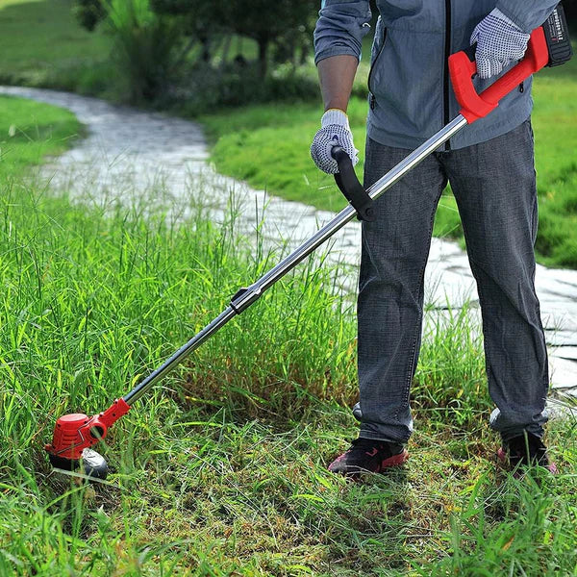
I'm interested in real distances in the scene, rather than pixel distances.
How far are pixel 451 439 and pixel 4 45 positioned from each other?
2656cm

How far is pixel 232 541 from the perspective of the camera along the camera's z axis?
7.44 feet

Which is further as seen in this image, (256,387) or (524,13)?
(256,387)

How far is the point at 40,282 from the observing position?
289cm

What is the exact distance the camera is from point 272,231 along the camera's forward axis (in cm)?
462

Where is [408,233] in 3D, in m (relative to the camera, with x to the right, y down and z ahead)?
(0.35, -0.16, 2.51)

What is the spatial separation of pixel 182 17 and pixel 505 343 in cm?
1249

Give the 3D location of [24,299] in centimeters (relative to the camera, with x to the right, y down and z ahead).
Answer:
(-88, 4, 286)

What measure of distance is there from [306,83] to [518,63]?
1120 centimetres

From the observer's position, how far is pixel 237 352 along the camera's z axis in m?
3.07

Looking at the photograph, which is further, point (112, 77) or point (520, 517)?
point (112, 77)

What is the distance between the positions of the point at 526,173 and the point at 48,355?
1.54 metres

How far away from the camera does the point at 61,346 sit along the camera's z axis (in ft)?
8.91

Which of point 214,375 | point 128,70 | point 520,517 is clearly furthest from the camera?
point 128,70

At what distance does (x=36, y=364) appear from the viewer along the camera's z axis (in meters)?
2.62

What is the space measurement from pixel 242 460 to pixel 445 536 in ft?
2.36

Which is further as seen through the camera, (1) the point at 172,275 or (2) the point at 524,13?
(1) the point at 172,275

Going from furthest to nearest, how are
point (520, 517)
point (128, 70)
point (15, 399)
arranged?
point (128, 70)
point (15, 399)
point (520, 517)

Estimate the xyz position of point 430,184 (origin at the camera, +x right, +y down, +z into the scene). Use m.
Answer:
(0.41, -0.30, 2.49)

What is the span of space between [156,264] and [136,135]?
7792 millimetres

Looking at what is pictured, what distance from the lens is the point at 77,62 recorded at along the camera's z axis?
20438 mm

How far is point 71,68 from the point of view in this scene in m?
19.4

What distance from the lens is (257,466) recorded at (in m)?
2.66
